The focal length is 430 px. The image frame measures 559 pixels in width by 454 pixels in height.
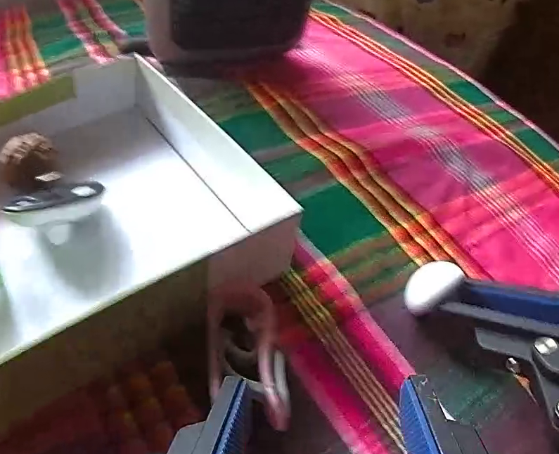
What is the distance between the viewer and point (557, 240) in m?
0.21

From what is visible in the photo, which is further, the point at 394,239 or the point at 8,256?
the point at 394,239

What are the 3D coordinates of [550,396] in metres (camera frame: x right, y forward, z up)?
(0.075, 0.096, -0.046)

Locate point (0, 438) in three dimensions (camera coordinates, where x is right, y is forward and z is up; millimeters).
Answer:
(-94, 108, -65)

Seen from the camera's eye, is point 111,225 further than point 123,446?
Yes

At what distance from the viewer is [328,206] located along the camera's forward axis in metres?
0.20

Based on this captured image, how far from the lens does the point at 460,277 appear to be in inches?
5.99

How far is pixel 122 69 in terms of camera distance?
0.711ft

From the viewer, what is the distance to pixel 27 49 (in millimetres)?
303

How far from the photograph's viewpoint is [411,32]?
0.69 m

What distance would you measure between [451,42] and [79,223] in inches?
30.27

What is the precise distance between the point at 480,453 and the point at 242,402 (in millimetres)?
60

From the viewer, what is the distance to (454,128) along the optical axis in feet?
0.91

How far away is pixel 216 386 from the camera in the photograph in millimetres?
129

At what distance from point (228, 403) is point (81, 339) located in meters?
0.05

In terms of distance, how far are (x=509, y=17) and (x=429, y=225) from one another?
82.5cm

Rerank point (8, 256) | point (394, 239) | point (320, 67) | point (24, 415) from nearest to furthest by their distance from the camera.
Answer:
1. point (24, 415)
2. point (8, 256)
3. point (394, 239)
4. point (320, 67)

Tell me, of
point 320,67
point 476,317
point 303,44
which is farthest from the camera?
point 303,44

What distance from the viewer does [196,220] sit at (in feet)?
0.60

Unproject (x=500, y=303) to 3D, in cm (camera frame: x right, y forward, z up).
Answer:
(8.2, 14.3, -2.7)

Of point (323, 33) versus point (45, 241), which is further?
point (323, 33)

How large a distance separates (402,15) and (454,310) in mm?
683

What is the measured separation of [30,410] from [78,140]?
14.5 centimetres
